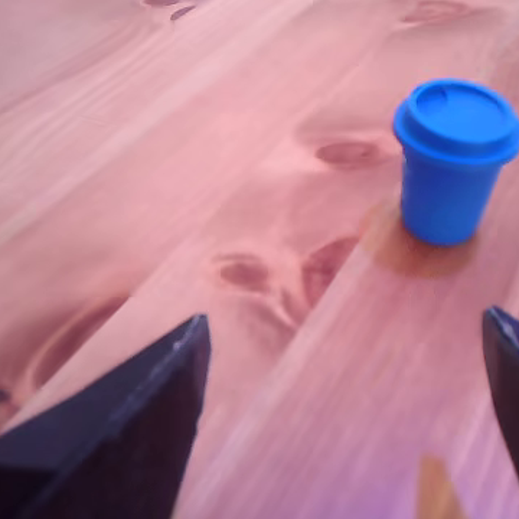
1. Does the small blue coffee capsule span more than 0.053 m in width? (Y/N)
N
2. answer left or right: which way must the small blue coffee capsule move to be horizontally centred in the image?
left
